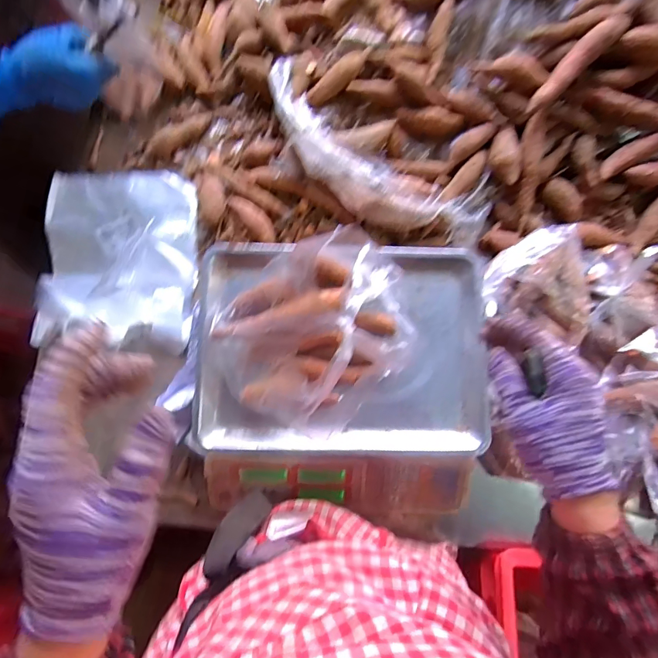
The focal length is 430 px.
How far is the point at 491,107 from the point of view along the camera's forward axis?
615mm

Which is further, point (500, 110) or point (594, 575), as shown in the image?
point (500, 110)

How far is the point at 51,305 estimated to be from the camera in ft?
1.910

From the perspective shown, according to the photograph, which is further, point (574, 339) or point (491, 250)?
point (491, 250)

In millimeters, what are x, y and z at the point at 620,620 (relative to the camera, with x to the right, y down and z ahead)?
(190, 190, 284)

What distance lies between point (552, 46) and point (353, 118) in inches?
11.20

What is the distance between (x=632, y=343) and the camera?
0.547 meters

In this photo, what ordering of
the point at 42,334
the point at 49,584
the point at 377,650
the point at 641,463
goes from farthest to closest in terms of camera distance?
1. the point at 42,334
2. the point at 641,463
3. the point at 377,650
4. the point at 49,584

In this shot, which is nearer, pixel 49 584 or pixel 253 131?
pixel 49 584

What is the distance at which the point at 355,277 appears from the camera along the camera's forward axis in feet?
1.301

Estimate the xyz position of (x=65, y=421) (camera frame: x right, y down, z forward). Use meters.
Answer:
(-0.131, 0.046, 0.214)

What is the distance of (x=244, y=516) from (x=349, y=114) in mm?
562

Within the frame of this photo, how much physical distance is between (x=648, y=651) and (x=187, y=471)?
50.3 centimetres

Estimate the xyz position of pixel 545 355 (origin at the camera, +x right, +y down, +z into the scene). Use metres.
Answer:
(0.157, 0.019, 0.316)

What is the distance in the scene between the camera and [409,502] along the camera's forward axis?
556 millimetres

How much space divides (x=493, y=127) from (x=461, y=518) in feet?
1.788

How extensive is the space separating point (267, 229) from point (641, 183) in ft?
1.782

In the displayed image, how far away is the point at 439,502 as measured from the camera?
0.560 m

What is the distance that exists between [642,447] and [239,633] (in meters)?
0.499

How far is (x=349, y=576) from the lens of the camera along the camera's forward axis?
14.07 inches

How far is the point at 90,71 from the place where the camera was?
0.488 m

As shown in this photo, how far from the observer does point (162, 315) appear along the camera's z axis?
0.602m

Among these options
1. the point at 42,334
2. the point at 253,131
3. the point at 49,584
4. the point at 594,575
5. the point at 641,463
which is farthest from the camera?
the point at 253,131
